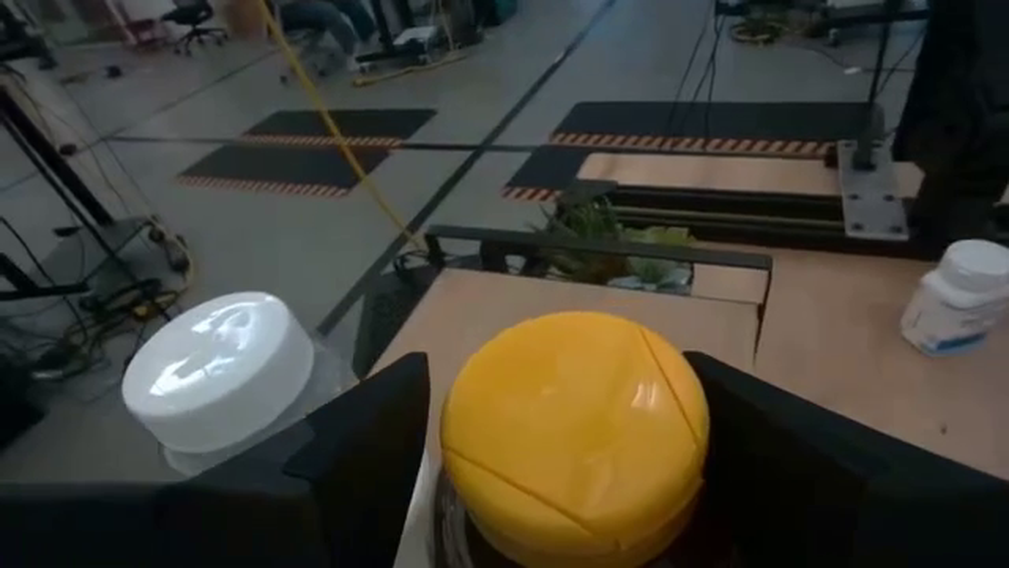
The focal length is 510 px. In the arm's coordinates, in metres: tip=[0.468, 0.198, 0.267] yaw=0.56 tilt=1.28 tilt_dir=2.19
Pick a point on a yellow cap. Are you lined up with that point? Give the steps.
Yellow cap: pixel (574, 414)
Going straight down, the gripper lands at: (556, 377)
Gap right in the picture ≈ 0.004 m
Gap up in the picture ≈ -0.022 m
Picture right, in the arm's axes = (cos(yaw), sin(yaw)) = (cos(0.56), sin(0.56)) = (0.847, 0.531)
Picture up, in the arm's axes = (-sin(yaw), cos(yaw)) = (-0.531, 0.847)
Move = gap right × picture right + gap up × picture up = 0.004 × (0.847, 0.531) + (-0.022) × (-0.531, 0.847) = (0.015, -0.017) m
Goal = tip + move = (0.468, 0.198) + (0.015, -0.017) = (0.483, 0.181) m
Distance to move = √(0.015² + (-0.017)²) = 0.023 m
Lined up (within 0.02 m)? 0.023 ≥ 0.02, so no
